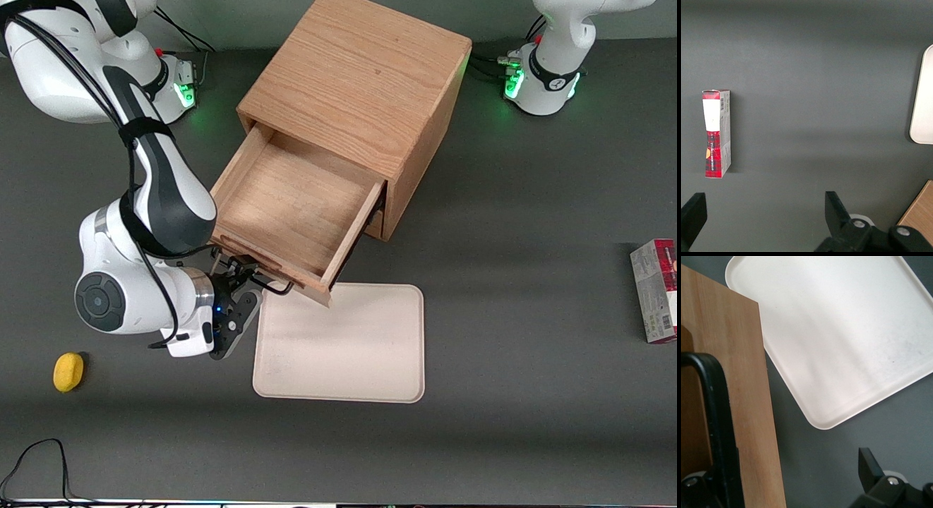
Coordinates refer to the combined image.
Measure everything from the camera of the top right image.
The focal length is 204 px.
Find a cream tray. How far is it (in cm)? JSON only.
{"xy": [929, 94], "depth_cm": 51.8}
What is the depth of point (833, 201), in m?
0.122
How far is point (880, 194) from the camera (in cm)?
57.7
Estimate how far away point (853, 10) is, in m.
0.478
